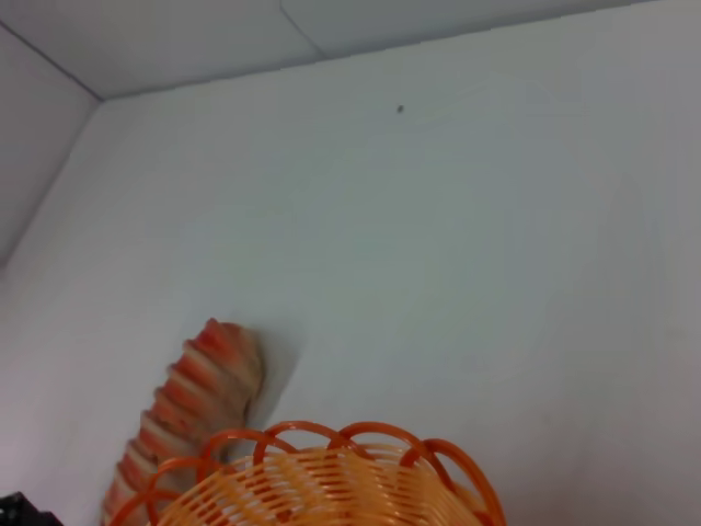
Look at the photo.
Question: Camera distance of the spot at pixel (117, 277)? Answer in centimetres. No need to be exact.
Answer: Approx. 59cm.

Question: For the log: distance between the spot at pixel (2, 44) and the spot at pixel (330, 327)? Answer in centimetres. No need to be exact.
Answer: Approx. 63cm.

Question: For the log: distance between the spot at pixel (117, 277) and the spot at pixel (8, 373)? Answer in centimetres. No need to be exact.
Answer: Approx. 16cm.

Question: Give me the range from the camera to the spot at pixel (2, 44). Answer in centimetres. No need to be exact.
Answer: Approx. 77cm.

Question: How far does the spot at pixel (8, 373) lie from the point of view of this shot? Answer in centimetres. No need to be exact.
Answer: Approx. 64cm.

